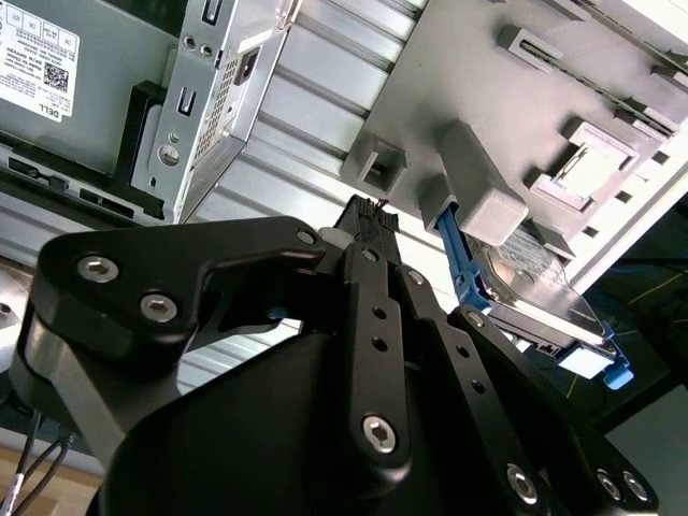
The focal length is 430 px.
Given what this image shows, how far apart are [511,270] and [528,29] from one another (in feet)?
0.56

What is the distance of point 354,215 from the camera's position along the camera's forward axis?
0.15 m

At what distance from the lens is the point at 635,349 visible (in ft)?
4.88

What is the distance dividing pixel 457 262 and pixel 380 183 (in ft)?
0.31

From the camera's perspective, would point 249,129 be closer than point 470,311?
No

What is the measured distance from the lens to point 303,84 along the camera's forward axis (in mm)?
332

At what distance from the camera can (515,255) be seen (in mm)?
302

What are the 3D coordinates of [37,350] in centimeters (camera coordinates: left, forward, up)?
(5.4, 7.4, -1.7)

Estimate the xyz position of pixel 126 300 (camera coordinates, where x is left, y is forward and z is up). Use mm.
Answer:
(36, 70, -7)

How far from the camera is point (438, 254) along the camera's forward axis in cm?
41.1

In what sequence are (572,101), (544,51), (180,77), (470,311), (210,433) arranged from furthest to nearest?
1. (572,101)
2. (544,51)
3. (180,77)
4. (470,311)
5. (210,433)

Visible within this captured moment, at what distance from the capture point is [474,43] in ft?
1.00

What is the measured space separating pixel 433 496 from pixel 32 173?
0.740 feet

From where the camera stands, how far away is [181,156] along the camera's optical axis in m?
0.19

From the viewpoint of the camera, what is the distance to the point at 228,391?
0.223 feet

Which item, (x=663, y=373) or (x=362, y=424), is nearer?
(x=362, y=424)

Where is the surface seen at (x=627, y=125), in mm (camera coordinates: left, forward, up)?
(-221, 326, 101)

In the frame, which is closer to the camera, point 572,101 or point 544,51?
point 544,51

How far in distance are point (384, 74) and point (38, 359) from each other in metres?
0.31

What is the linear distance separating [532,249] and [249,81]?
0.25 meters

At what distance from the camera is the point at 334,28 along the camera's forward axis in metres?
0.31

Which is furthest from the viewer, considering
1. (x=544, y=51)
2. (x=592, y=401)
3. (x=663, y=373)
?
(x=592, y=401)

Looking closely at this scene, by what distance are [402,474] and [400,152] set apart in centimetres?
30.7
